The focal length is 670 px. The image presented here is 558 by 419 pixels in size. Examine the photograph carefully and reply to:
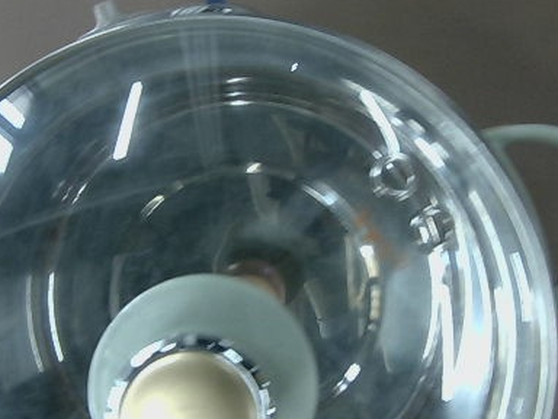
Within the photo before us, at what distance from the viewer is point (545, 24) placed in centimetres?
34.8

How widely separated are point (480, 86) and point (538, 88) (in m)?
0.031

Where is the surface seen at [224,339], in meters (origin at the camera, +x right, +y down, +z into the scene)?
(-0.015, 0.035, 0.184)

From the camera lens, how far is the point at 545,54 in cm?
34.9

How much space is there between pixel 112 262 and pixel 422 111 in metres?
0.157

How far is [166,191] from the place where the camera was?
11.97 inches

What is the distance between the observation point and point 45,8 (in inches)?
14.26

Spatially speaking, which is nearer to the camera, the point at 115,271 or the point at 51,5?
the point at 115,271

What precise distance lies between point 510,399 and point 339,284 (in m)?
0.100

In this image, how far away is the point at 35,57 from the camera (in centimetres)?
36.5

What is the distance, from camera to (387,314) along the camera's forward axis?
12.04 inches

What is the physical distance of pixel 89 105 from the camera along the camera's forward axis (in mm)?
254

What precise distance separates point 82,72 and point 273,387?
13.1 cm

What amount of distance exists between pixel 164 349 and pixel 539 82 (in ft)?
0.859

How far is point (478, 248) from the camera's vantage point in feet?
0.823

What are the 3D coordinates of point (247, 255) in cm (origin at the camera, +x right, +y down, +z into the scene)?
(-1.5, 2.2, 32.1)

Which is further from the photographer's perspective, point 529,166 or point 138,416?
point 529,166

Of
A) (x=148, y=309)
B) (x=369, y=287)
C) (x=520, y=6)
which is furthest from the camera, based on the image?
(x=520, y=6)

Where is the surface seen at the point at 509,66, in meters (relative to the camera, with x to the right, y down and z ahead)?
(0.122, -0.076, 0.351)

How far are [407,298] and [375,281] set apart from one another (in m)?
0.019

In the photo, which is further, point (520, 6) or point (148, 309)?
point (520, 6)

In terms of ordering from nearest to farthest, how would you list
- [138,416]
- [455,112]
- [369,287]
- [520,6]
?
1. [138,416]
2. [455,112]
3. [369,287]
4. [520,6]

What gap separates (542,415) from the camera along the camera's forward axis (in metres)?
0.234
